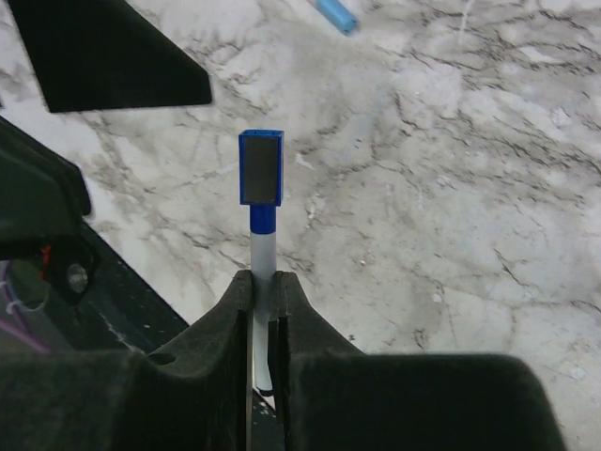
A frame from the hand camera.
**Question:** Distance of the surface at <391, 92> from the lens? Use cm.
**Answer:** 26.5 cm

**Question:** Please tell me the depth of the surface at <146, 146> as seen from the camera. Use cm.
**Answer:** 36.4 cm

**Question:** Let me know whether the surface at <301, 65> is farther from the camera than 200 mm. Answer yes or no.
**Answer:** yes

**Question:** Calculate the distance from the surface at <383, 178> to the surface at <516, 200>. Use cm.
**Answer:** 7.9 cm

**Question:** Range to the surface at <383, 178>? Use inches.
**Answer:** 10.7 in

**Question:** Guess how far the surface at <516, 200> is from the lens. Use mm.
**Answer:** 237 mm

